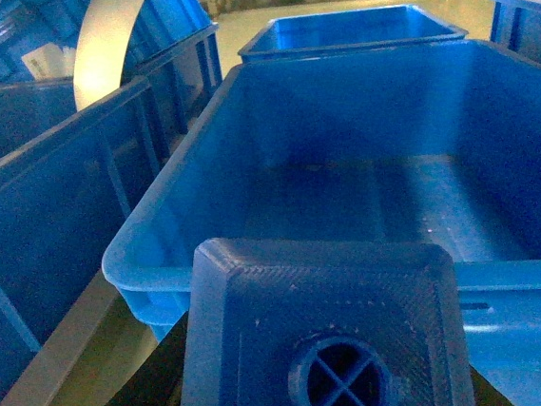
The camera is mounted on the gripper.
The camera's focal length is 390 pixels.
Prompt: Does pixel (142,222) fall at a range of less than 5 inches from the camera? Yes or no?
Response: no

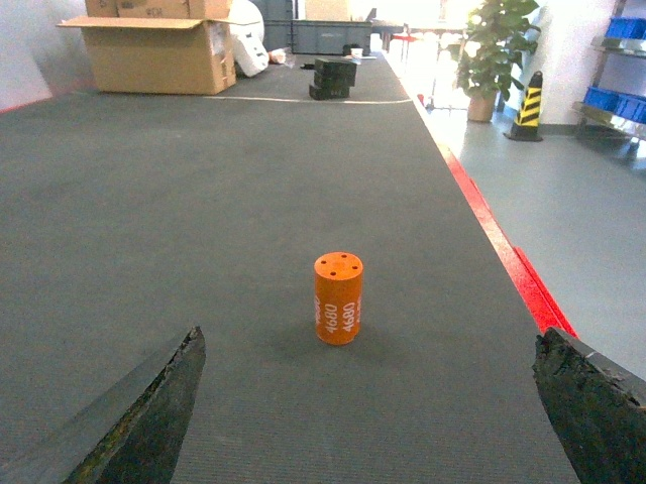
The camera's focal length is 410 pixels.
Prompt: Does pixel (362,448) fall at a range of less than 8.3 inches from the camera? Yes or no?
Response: no

